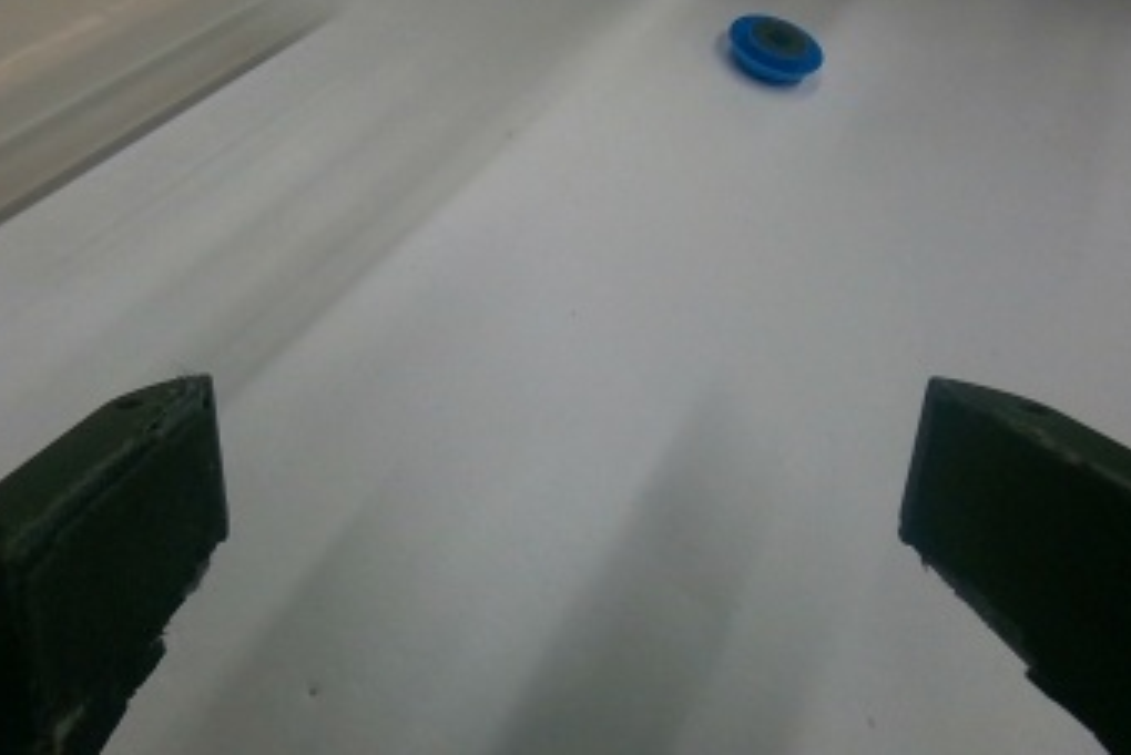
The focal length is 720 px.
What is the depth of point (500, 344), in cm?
15.1
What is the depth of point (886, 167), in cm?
20.2
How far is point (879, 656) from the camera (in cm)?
12.8
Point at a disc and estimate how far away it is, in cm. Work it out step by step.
Pixel: (773, 48)
Opposite edges: (726, 35), (821, 66)
Span in pixels = sqrt((821 - 726)^2 + (66 - 35)^2) = 100 px
True span: about 2.9 cm
Depth = focal length * true span / span in pixels = 720 * 2.9 / 100 = 20.9 cm
